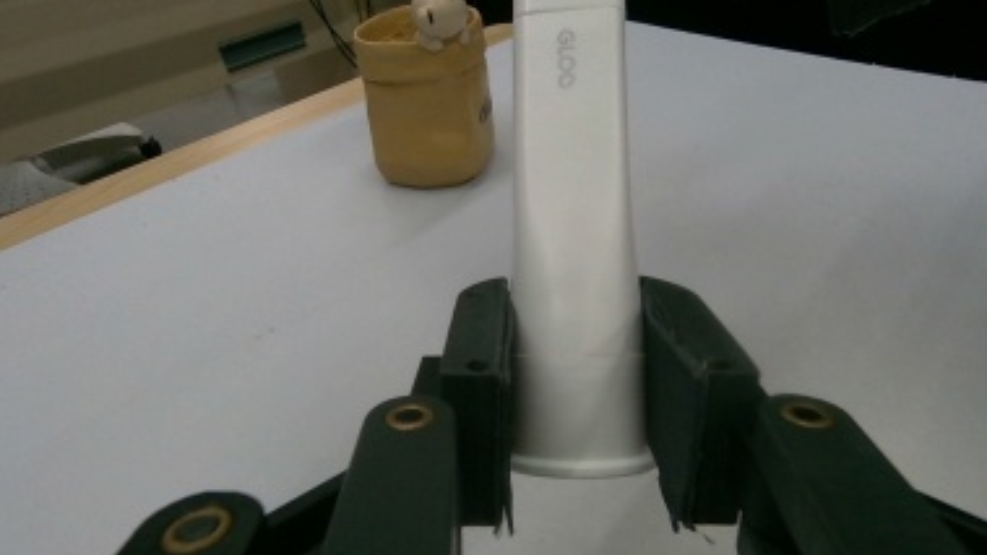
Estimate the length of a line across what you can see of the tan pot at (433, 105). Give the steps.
True size ≈ 6.3 cm
Edge pixels: (368, 101), (487, 90)
Size in pixels = sqrt((487 - 368)^2 + (101 - 90)^2) = 120 px
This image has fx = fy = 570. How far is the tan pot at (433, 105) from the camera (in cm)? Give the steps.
Depth = focal length * true size / size in pixels = 570 * 6.3 / 120 = 29.9 cm
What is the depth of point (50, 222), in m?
0.352
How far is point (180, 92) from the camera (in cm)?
126.3
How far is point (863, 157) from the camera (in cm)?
31.0
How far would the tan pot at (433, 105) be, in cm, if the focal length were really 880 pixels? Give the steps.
Depth = focal length * true size / size in pixels = 880 * 6.3 / 120 = 46.2 cm
